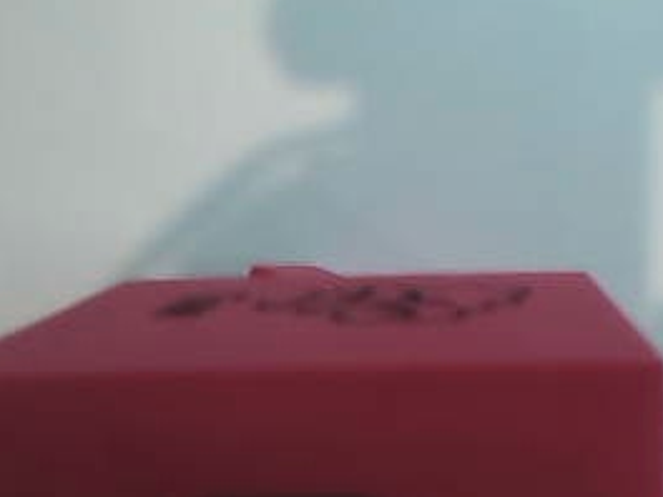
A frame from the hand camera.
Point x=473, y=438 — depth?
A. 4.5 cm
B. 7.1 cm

B

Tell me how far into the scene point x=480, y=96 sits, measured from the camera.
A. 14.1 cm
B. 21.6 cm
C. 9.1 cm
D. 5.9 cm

B

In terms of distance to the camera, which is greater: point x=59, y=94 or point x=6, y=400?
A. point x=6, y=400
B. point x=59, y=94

B

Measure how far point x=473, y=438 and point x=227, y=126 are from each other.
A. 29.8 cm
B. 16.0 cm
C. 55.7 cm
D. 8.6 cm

B

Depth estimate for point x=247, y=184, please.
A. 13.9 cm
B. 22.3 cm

B

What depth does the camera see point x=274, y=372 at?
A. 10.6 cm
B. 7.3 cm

B

